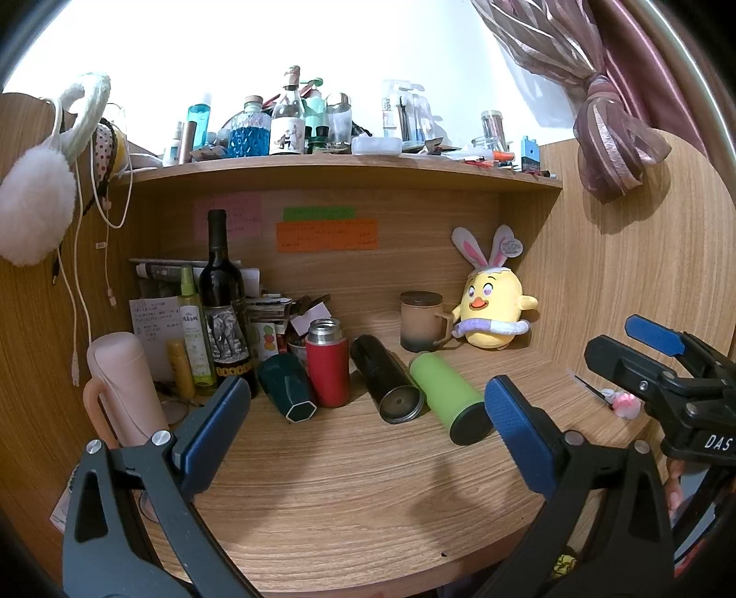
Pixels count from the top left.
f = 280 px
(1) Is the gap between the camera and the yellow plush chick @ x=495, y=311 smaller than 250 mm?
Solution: no
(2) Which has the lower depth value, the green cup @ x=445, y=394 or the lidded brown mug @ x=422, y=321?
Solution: the green cup
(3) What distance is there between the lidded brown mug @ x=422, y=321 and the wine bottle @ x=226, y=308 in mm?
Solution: 365 mm
